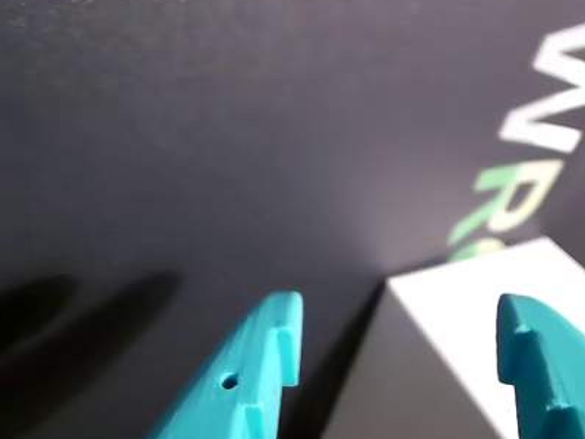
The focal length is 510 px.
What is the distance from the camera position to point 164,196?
0.121 metres

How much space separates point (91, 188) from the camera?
10.9 cm

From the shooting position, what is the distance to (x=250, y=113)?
12.1 centimetres

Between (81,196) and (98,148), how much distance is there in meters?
0.012

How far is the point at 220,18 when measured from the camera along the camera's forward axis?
0.340 ft

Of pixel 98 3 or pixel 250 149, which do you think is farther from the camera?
pixel 250 149

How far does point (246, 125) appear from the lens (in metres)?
0.123

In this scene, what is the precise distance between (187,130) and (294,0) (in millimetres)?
38

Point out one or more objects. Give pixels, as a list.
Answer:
- box [436,400]

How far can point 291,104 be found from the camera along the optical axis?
12.6cm

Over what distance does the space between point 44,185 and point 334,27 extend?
0.246ft

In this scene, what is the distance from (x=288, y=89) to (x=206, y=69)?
0.023 metres

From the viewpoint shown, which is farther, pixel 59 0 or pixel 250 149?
pixel 250 149

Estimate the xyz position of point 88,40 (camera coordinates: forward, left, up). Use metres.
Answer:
(0.092, 0.038, 0.033)

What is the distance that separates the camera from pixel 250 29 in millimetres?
109

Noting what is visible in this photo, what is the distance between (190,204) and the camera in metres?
0.127

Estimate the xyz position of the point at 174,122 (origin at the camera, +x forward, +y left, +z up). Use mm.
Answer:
(111, 26, 22)
